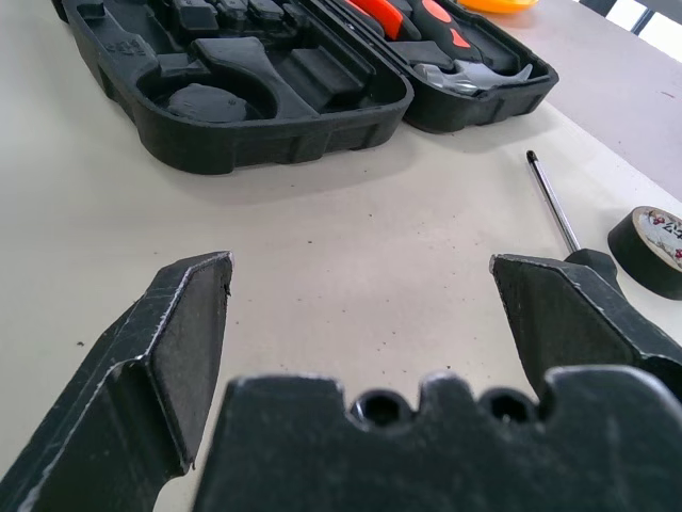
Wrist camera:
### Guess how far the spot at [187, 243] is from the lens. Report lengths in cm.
Around 15.3 cm.

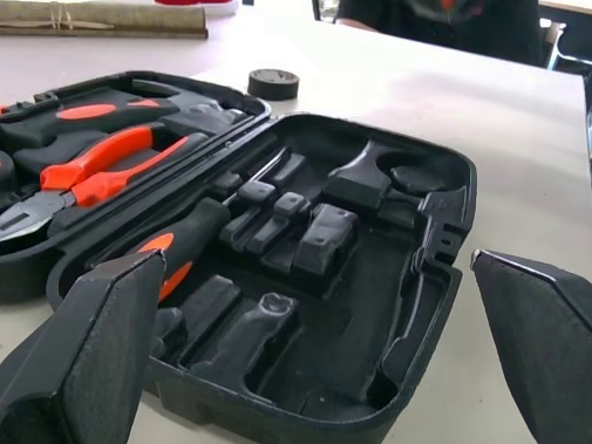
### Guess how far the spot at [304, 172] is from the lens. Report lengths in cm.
Around 30.3 cm.

